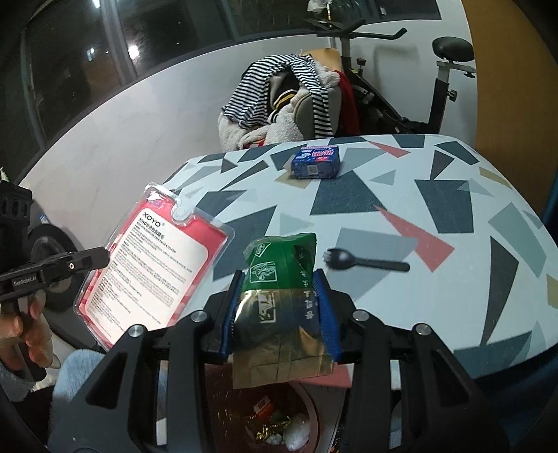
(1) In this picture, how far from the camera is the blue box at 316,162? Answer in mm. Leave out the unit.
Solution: 391
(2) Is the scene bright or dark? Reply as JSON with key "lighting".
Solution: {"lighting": "bright"}
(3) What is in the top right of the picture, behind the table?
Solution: It is a black exercise bike.
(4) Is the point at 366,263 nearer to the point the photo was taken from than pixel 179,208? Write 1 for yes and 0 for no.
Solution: 0
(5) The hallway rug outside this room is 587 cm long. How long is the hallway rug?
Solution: 587 cm
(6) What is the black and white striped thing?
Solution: A piece of striped fabric or clothing
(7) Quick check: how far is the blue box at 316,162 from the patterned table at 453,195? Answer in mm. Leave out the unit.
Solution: 262
